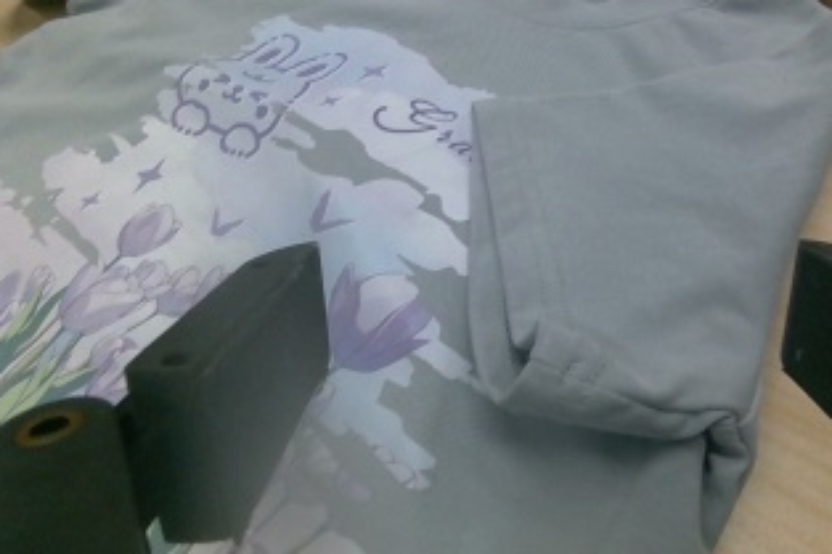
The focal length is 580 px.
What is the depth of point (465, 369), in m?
0.165
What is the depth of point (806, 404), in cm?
15.7
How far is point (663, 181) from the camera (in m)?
0.205
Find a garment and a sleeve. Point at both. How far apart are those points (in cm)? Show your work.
Garment: pixel (467, 96), depth ≈ 24.2 cm
Sleeve: pixel (645, 186), depth ≈ 20.4 cm
Difference in the image plane ≈ 7.7 cm
Depth difference = 24.2 − 20.4 = 3.8 cm
Straight-line distance = √(difference in the image plane² + depth difference²) = √(7.7² + 3.8²) = 8.6 cm
